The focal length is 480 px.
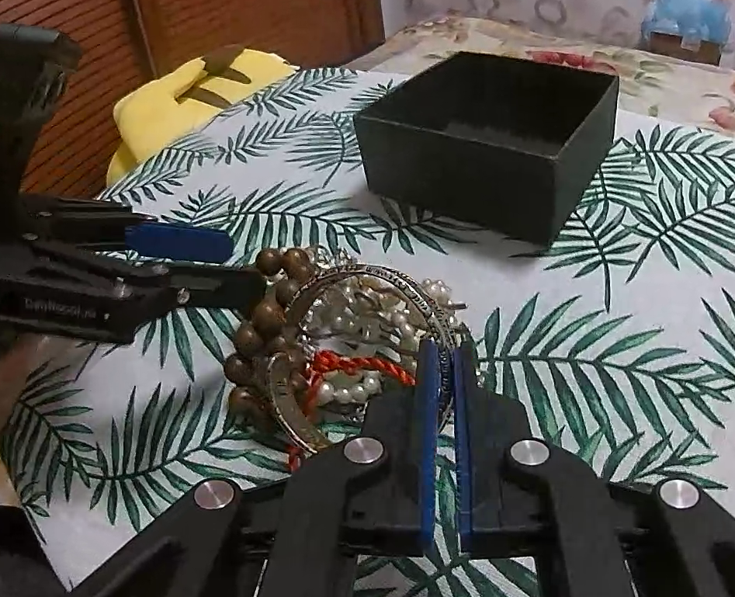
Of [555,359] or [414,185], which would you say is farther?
[414,185]

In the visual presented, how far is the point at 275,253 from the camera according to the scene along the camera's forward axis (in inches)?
9.04

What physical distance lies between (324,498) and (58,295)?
0.117 metres

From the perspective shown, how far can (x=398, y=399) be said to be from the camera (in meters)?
0.101

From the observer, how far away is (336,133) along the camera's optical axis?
0.383m

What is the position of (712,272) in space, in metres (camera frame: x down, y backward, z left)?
(-0.009, -0.203, -0.179)

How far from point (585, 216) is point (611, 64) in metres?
1.127

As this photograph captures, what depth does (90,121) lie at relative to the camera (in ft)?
2.655

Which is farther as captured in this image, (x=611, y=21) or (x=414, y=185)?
(x=611, y=21)

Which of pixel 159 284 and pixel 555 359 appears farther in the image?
pixel 555 359

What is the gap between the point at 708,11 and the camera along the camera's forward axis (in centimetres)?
129.4

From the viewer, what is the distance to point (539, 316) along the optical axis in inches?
8.42

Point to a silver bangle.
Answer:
(370,286)

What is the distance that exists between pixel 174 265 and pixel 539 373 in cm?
15.7

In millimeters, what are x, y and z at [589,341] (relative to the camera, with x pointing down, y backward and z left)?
(21, -197, -98)

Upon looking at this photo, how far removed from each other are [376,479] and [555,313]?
0.159 meters

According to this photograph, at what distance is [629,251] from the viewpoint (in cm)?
22.8

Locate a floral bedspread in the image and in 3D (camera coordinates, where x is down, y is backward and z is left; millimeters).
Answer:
(680,81), at (-555, -952, -802)

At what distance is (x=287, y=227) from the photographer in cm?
30.2

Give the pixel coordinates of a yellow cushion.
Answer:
(192, 96)
